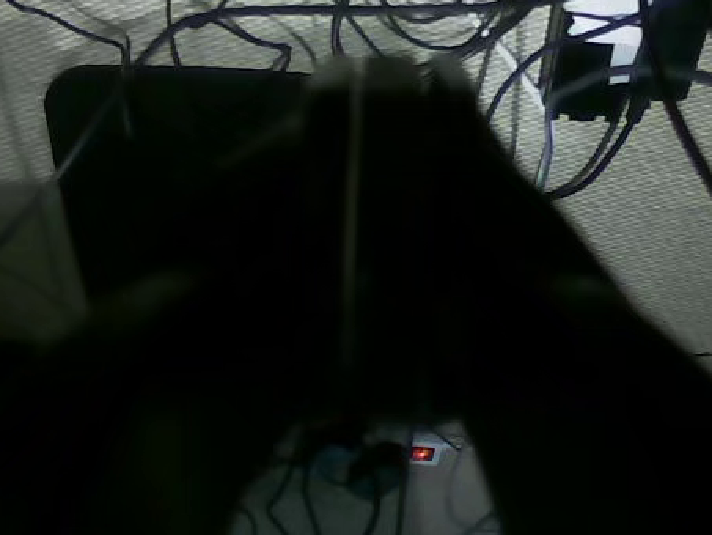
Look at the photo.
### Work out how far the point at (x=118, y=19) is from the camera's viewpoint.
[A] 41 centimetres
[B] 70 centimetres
[B]

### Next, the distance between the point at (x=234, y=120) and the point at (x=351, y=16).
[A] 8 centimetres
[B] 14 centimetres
[B]

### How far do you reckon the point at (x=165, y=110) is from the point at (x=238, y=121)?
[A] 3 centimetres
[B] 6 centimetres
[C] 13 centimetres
[B]

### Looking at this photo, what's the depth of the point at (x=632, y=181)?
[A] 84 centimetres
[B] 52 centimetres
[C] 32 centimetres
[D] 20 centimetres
[A]

